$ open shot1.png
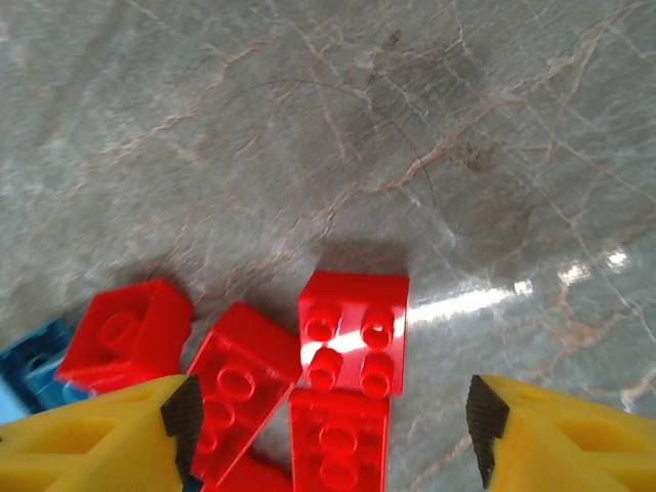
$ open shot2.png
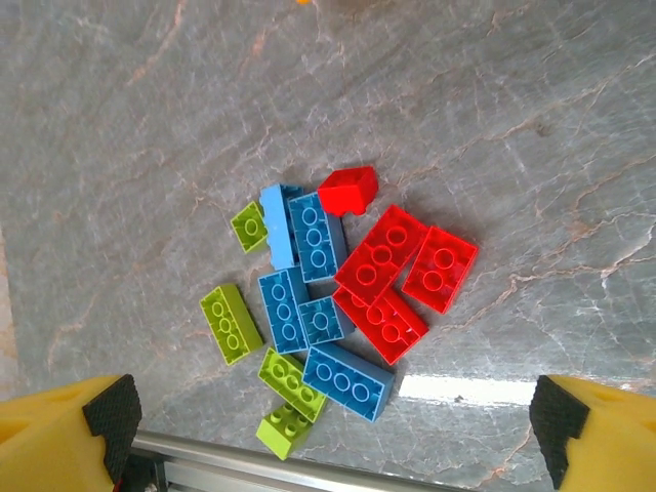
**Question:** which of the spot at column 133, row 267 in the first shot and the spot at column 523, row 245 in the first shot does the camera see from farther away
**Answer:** the spot at column 133, row 267 in the first shot

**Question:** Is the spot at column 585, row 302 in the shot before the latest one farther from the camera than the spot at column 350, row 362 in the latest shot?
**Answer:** no

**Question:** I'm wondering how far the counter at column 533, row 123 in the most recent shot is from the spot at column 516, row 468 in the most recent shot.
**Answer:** 22 centimeters

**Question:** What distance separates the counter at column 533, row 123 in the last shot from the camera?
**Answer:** 24 centimeters

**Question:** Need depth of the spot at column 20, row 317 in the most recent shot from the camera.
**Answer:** 60 centimeters

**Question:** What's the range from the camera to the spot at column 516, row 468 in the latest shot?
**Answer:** 26 centimeters

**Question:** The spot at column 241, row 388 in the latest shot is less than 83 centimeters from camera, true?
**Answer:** yes

